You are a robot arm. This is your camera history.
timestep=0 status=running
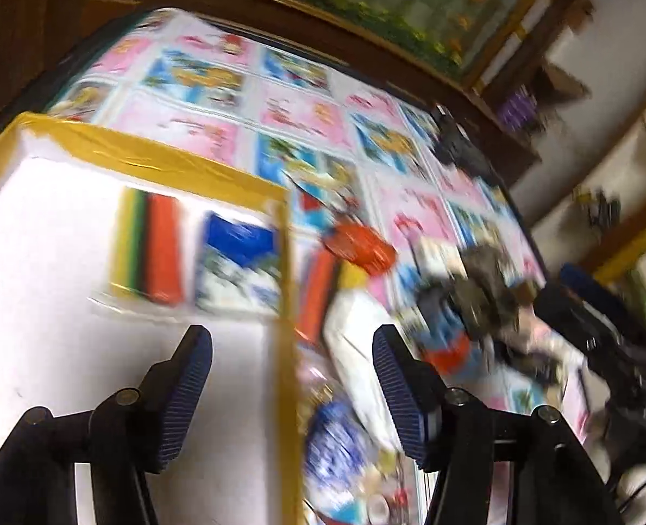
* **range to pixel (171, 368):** 85 mm
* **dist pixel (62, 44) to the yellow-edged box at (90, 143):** 1272 mm
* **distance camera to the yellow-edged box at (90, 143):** 188 mm
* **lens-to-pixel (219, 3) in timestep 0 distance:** 858 mm
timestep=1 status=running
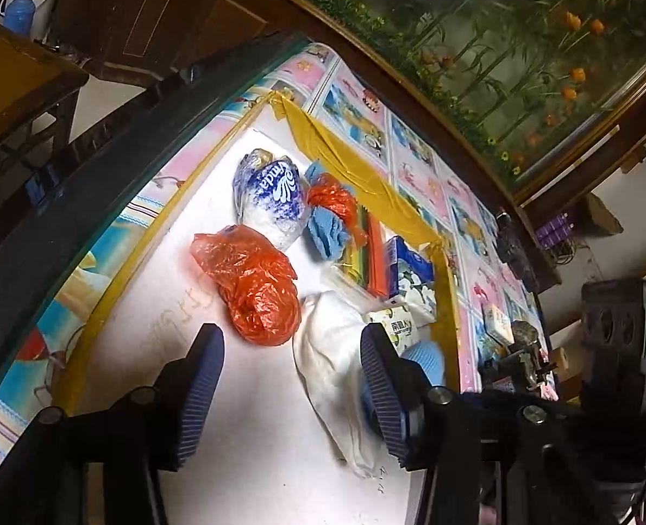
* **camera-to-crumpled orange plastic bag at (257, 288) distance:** 157 mm
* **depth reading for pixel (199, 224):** 186 mm
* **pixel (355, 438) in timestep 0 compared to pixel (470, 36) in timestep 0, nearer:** pixel (355, 438) in timestep 0
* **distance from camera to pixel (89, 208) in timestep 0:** 190 mm
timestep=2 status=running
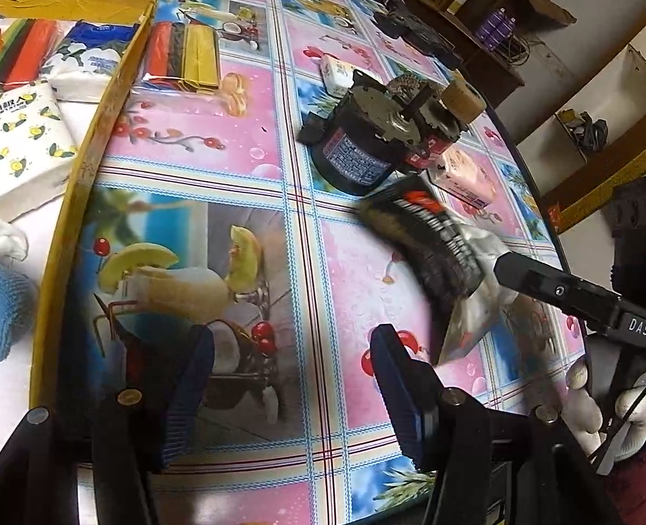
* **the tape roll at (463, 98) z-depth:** 208 mm
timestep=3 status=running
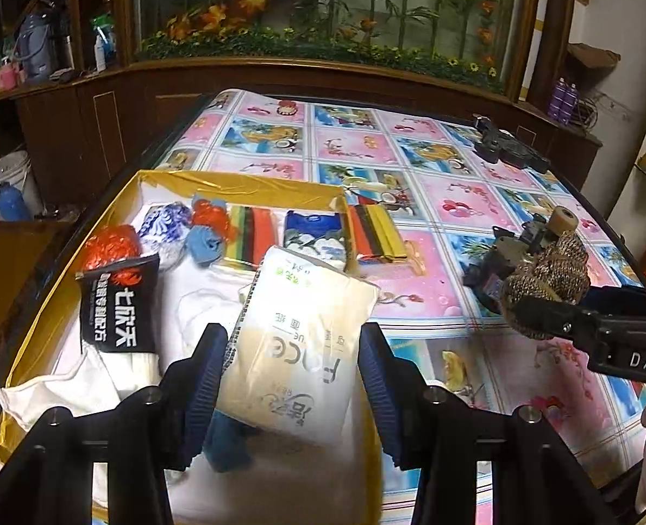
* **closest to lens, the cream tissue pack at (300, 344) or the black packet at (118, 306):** the cream tissue pack
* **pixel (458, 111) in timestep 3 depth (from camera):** 1300 mm
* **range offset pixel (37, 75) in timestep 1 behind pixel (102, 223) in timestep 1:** 246 mm
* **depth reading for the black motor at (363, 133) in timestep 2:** 183 mm
